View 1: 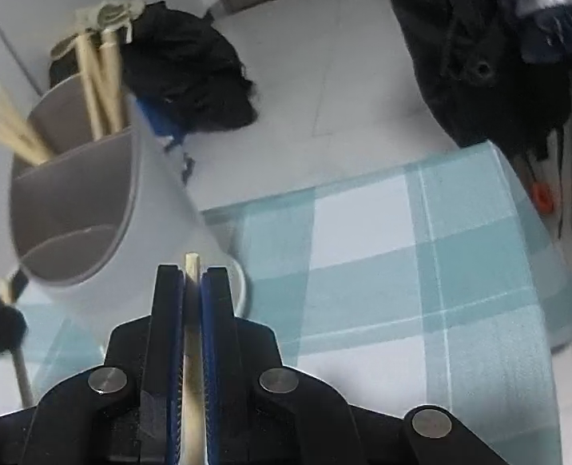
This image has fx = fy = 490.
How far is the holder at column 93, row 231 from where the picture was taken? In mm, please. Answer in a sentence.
I'd estimate 260 millimeters.

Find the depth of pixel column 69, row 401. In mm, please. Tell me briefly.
About 73 millimeters.

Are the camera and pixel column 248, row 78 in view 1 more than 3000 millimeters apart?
no

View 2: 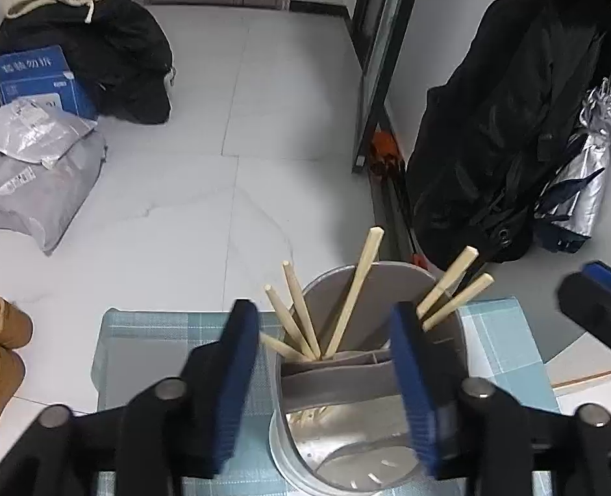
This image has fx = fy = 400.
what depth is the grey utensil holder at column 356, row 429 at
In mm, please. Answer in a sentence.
It's 300 millimeters away.

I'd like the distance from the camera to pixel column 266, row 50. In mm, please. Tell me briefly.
Approximately 1675 millimeters.

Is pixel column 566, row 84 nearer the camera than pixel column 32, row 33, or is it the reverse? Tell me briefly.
Pixel column 566, row 84, by the look of it.

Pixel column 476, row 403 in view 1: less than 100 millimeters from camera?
no

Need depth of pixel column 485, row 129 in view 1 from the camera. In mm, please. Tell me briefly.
473 millimeters.

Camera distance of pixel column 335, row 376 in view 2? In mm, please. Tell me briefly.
Maybe 211 millimeters.

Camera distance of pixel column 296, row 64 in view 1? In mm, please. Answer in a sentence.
The camera is 1684 millimeters from pixel column 296, row 64 in view 1.

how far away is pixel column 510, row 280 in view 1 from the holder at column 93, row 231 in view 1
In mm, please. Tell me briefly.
Around 240 millimeters.

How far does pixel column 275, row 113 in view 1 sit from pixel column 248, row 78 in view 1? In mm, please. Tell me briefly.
About 351 millimeters, straight-line.

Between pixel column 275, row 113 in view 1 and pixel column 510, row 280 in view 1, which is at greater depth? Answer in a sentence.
The farther one is pixel column 275, row 113 in view 1.

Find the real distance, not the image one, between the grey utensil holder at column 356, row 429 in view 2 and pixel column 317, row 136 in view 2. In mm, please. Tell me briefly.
Estimated: 1117 millimeters.

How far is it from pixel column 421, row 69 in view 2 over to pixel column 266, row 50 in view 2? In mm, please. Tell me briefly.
About 935 millimeters, straight-line.

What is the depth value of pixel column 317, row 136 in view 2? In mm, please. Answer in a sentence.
That's 1291 millimeters.

